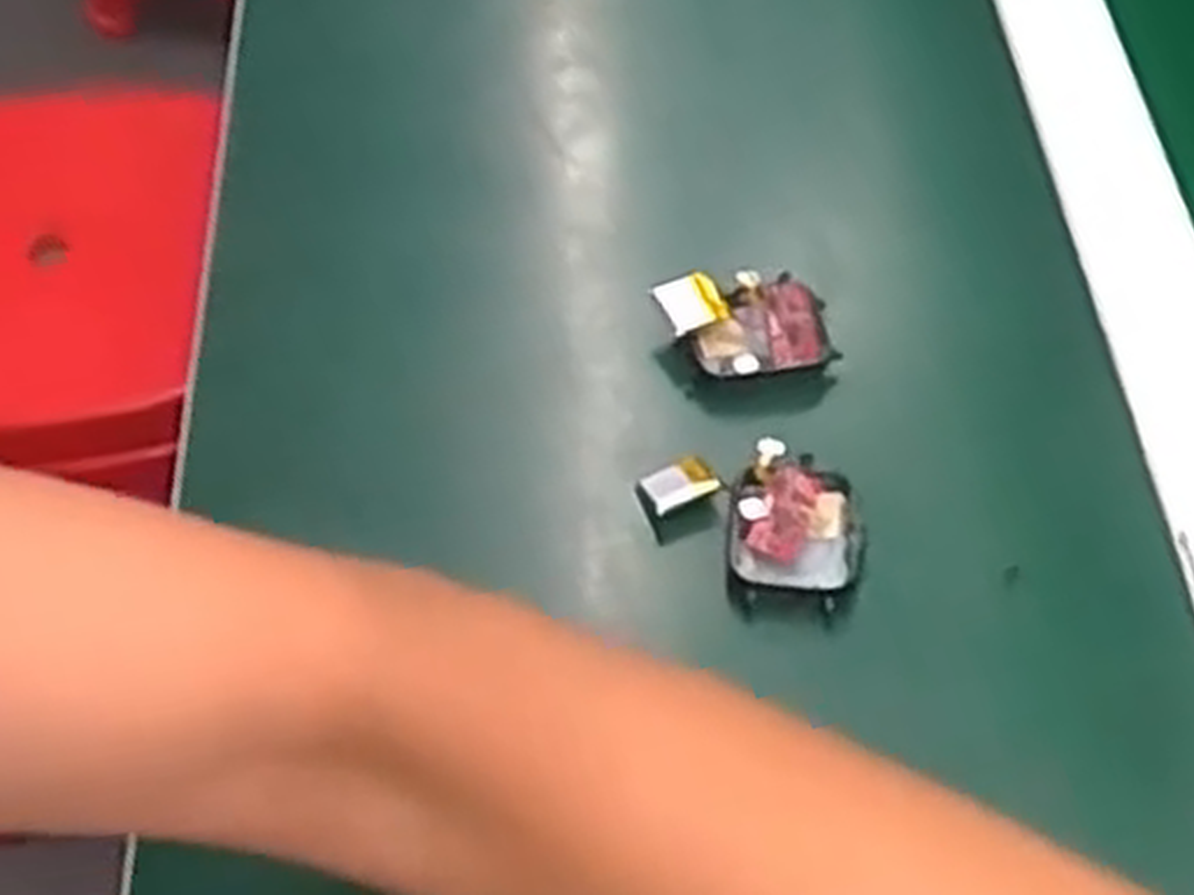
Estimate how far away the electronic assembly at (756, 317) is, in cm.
52.1
